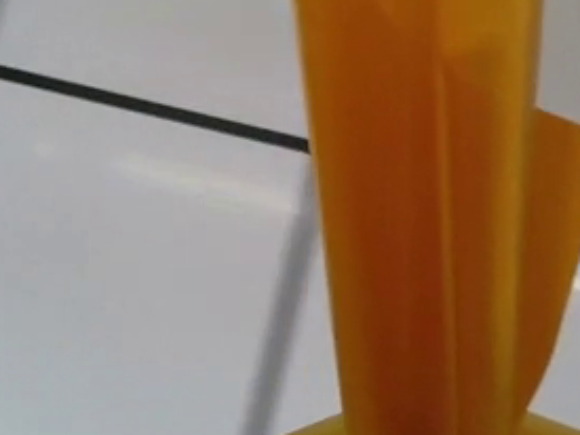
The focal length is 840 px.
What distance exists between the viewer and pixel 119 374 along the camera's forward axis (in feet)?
0.778

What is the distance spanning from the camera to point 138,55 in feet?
0.764

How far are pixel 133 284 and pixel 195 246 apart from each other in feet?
0.063

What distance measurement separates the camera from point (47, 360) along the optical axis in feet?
0.784

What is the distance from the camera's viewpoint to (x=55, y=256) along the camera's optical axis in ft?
0.779

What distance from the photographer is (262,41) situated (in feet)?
0.753

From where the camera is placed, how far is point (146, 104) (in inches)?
9.19

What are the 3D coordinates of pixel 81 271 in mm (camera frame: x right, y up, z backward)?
(-55, -14, -237)

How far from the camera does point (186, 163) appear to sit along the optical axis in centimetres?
23.3

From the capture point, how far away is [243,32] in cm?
23.0

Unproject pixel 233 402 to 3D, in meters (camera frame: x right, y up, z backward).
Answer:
(-0.014, -0.049, -0.234)

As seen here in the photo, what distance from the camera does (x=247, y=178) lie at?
0.232m

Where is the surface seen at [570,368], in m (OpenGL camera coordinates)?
(0.077, -0.042, -0.225)
